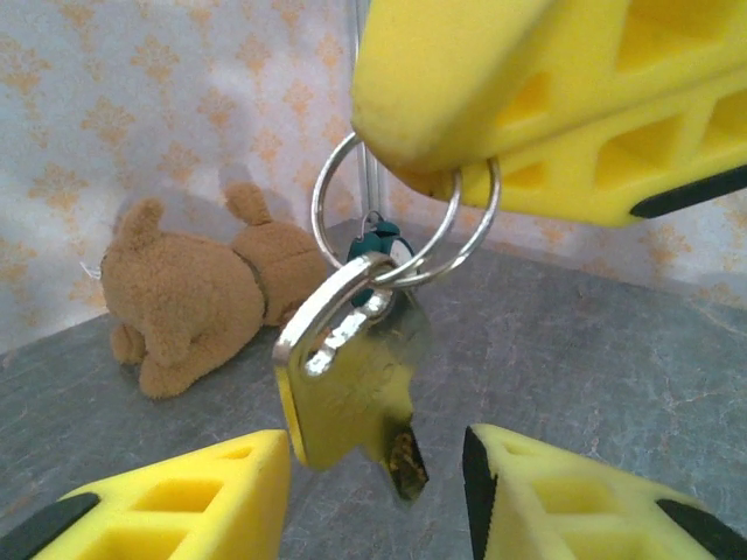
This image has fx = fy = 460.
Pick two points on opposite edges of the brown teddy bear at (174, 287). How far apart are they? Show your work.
Actual span ≈ 19.5 cm
Edge pixels: (115, 327), (273, 220)
Apparent span = √((273 − 115)² + (327 − 220)²) = 191 px
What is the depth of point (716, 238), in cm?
53.6
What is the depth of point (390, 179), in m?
0.849
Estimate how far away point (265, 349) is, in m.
0.476
